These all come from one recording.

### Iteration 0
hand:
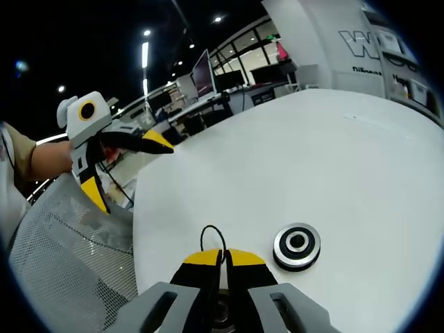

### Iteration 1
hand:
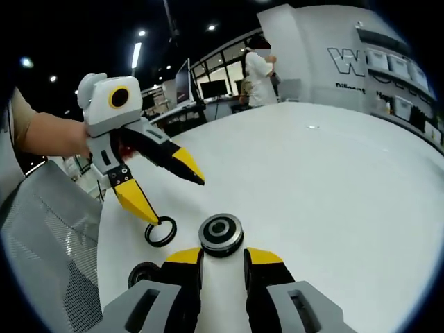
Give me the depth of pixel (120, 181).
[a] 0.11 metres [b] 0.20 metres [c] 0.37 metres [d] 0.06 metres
[a]
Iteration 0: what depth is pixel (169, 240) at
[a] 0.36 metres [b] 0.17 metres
[b]
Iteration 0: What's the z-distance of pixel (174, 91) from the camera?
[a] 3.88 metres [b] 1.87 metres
[a]
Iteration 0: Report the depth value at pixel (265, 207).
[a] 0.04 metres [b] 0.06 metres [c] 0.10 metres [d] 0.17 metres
[d]
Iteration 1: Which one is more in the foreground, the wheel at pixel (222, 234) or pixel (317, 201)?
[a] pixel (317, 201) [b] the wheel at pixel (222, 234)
[b]
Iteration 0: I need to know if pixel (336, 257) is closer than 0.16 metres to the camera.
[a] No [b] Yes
[b]
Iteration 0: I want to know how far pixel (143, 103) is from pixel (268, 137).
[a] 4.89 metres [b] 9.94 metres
[a]
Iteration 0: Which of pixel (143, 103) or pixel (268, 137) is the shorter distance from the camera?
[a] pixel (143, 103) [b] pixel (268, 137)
[b]
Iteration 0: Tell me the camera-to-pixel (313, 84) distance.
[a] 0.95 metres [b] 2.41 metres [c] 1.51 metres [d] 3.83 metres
[c]
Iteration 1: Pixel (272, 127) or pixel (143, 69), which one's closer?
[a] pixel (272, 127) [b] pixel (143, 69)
[a]
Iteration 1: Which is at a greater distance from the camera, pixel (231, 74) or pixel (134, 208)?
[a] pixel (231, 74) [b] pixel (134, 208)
[a]
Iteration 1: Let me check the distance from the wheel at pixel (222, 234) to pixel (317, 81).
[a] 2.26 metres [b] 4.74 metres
[a]
